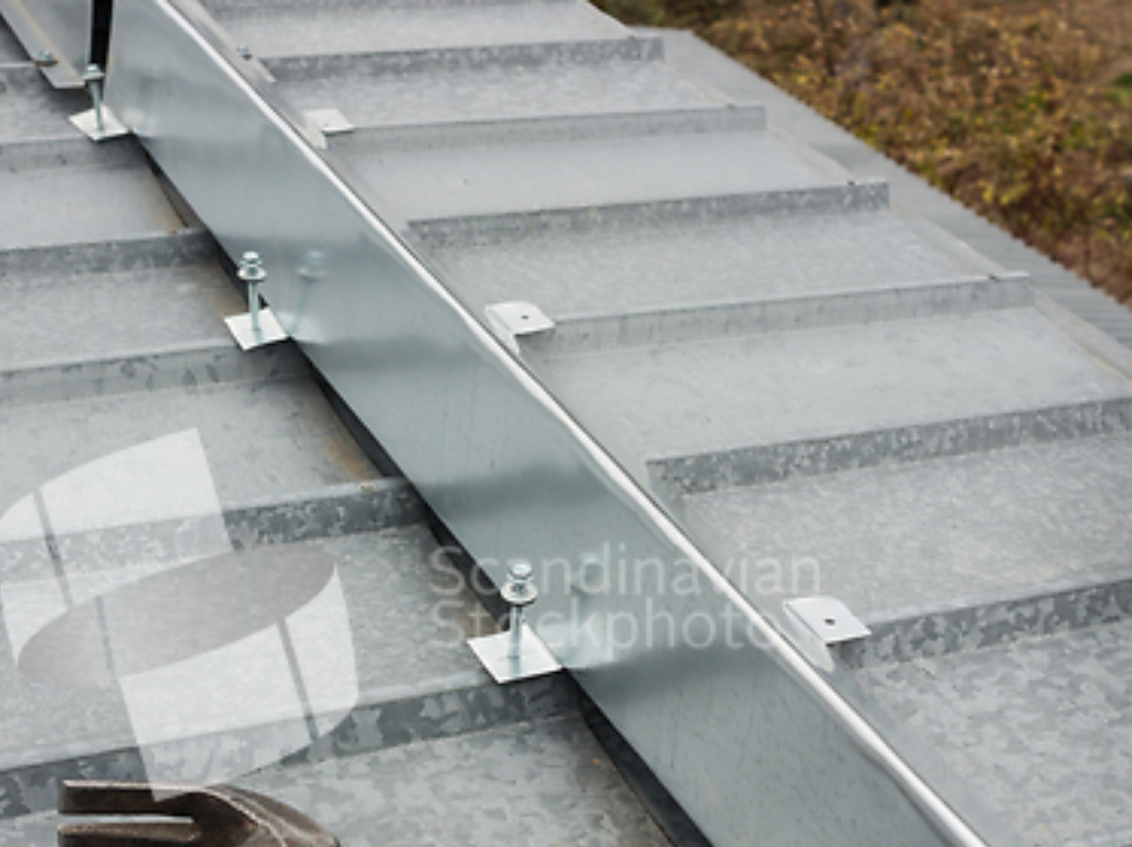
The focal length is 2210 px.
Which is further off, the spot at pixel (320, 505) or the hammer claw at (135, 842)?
the spot at pixel (320, 505)
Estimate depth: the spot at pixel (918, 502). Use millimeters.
813 millimeters
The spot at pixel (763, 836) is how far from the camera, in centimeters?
68.1 centimeters
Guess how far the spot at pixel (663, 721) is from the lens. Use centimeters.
71.9 centimeters
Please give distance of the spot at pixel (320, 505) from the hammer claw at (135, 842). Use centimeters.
19.3 centimeters
